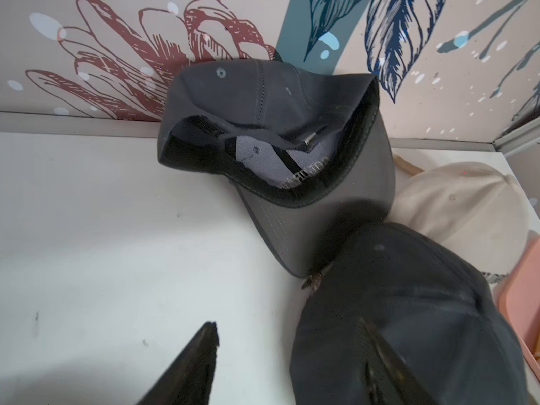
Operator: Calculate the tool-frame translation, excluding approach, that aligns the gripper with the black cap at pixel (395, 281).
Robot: 8.0 centimeters right; 3.5 centimeters down
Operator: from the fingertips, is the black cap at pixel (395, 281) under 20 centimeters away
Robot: yes
